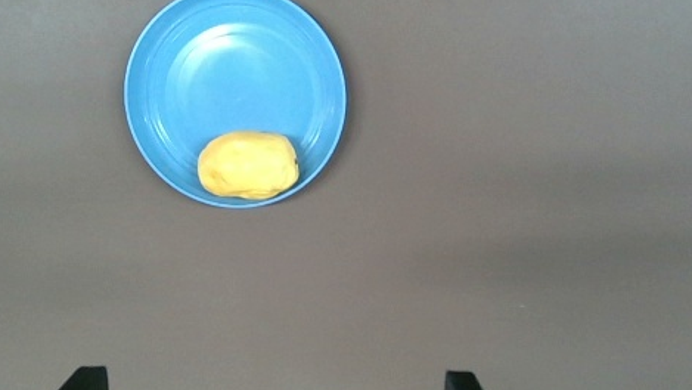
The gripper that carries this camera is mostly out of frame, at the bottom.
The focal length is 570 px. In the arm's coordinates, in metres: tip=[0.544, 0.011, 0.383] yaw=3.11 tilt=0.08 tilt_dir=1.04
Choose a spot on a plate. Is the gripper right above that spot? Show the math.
Plate: at (232, 59)
Going straight down, the gripper lands at: (319, 162)
Offset right in the image ~ -0.081 m
Offset up in the image ~ 0.093 m
Image right, in the arm's axes = (cos(yaw), sin(yaw)) = (cos(3.11), sin(3.11)) = (-1.000, 0.032)
Image up, in the arm's axes = (-sin(yaw), cos(yaw)) = (-0.032, -1.000)
Move = offset right * image right + offset up * image up = -0.081 * (-1.000, 0.032) + 0.093 * (-0.032, -1.000) = (0.078, -0.096) m
Target = tip + move = (0.544, 0.011) + (0.078, -0.096) = (0.622, -0.085) m
Length of the move = sqrt(0.078**2 + (-0.096)**2) = 0.124 m
Lined up (within 0.02 m)? 0.124 >= 0.02, so no
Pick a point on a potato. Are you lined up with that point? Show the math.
Potato: at (245, 164)
Going straight down, the gripper lands at: (319, 162)
Offset right in the image ~ -0.064 m
Offset up in the image ~ 0.003 m
Image right, in the arm's axes = (cos(yaw), sin(yaw)) = (cos(3.11), sin(3.11)) = (-1.000, 0.032)
Image up, in the arm's axes = (-sin(yaw), cos(yaw)) = (-0.032, -1.000)
Move = offset right * image right + offset up * image up = -0.064 * (-1.000, 0.032) + 0.003 * (-0.032, -1.000) = (0.064, -0.005) m
Target = tip + move = (0.544, 0.011) + (0.064, -0.005) = (0.608, 0.006) m
Length of the move = sqrt(0.064**2 + (-0.005)**2) = 0.064 m
Lined up (within 0.02 m)? 0.064 >= 0.02, so no
